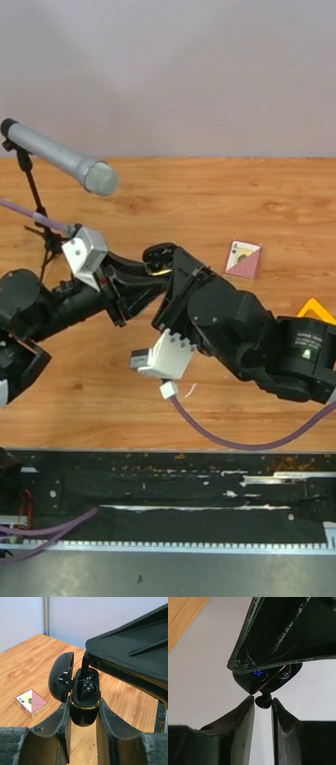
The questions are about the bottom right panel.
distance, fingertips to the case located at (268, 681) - 2.9 cm
